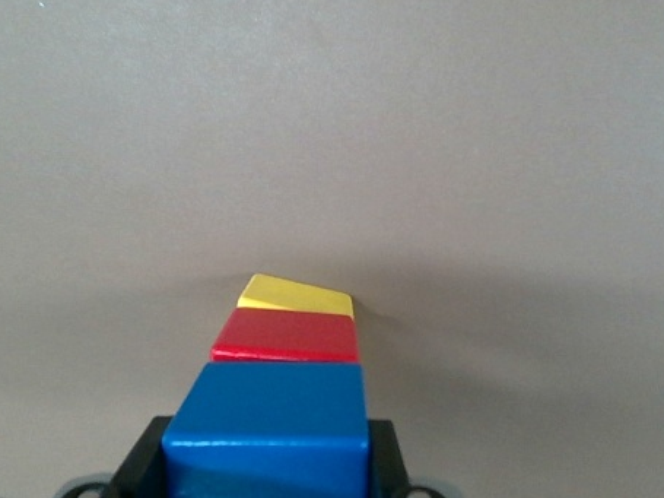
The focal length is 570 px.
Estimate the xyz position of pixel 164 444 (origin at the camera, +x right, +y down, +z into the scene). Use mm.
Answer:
(-41, 48, 136)

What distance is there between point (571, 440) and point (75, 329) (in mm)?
259

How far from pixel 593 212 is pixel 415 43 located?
116 millimetres

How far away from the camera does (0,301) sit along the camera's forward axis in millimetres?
280

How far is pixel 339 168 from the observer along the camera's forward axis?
26.7 cm

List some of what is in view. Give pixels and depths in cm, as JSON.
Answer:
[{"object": "blue block", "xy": [264, 468], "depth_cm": 13.3}, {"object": "red block", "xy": [285, 336], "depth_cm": 19.5}, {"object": "yellow block", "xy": [294, 295], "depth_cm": 25.1}]

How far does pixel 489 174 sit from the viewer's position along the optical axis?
267 mm

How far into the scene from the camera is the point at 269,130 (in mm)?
264

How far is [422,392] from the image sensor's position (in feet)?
0.943

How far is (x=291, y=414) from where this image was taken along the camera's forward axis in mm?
145

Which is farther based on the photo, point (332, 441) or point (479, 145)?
point (479, 145)

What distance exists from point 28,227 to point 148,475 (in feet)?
0.630

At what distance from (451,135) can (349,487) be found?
17.7 cm

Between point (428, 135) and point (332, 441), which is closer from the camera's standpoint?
point (332, 441)

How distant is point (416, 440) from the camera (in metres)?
0.292

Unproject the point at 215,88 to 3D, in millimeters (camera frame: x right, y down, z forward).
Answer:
(-55, -75, 261)

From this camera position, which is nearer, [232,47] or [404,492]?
[404,492]

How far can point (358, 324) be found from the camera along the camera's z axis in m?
0.281
